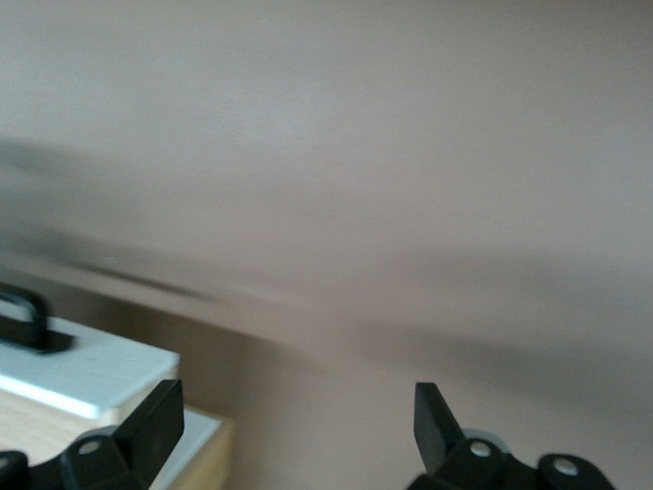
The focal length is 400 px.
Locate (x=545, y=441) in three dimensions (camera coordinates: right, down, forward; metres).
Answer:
(0.196, 0.177, 0.355)

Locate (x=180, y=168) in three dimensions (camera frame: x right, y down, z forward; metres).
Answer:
(-0.149, -0.077, 0.392)

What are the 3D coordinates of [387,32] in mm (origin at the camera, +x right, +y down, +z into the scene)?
(49, -179, 328)

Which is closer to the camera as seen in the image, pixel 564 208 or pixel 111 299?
pixel 564 208

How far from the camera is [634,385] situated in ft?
1.083

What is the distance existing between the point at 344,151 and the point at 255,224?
0.362ft

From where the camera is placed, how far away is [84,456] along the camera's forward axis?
101mm

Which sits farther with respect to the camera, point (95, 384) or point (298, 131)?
point (298, 131)

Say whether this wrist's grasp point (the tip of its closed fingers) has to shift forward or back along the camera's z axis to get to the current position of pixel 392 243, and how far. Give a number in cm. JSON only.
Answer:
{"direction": "forward", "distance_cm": 19.3}

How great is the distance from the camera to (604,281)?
0.322 metres

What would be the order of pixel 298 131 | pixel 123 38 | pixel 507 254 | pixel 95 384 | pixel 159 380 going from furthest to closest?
pixel 123 38, pixel 298 131, pixel 507 254, pixel 159 380, pixel 95 384

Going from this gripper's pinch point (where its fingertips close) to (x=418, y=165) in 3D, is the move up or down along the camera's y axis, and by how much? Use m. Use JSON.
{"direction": "up", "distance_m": 0.129}

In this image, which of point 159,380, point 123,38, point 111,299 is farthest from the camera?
point 111,299

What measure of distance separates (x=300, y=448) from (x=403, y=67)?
1.263 ft

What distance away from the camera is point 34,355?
0.883 feet

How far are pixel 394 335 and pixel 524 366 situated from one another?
117 millimetres

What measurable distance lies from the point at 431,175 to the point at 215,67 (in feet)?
0.728

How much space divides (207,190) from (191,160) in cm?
3.3

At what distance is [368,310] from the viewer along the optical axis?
372 millimetres

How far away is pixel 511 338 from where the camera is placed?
0.346 m

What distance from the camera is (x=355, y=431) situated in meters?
0.397

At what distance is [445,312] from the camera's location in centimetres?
35.6

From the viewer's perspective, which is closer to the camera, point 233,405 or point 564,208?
point 564,208

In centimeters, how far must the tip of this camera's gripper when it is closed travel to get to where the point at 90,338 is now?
21.7

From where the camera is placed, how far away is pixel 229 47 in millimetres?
360

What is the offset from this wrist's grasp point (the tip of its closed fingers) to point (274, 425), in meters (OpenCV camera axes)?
(-0.047, 0.130, 0.254)

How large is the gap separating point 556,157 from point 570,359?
0.567 ft
